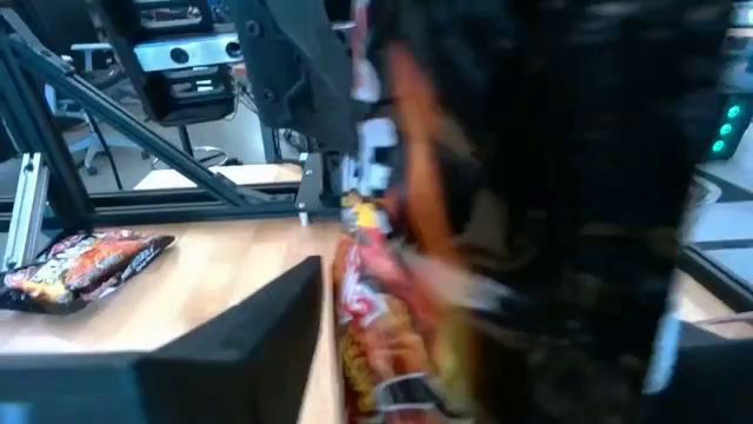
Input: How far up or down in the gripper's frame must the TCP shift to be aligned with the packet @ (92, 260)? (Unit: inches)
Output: down: 5
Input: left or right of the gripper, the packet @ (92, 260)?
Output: left
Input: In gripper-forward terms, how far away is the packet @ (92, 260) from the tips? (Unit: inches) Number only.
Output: 10
